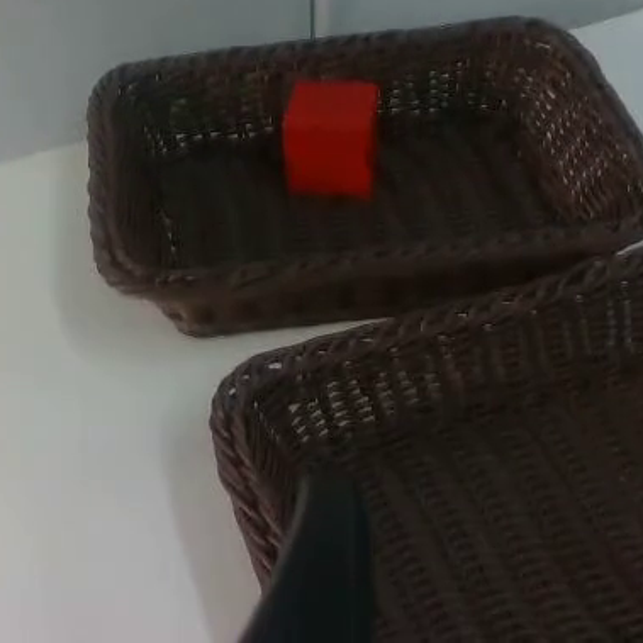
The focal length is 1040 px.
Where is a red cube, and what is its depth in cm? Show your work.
Location: (328, 133)
Edge pixels: (325, 193), (332, 82)
Span in the image = √((332 − 325)² + (193 − 82)²) = 111 px
Actual span ≈ 6.4 cm
Depth = focal length × actual span ÷ span in the image = 1040 × 6.4 ÷ 111 = 60.0 cm
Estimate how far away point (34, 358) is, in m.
0.559
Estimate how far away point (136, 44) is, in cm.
64.5
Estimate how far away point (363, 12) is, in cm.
69.6
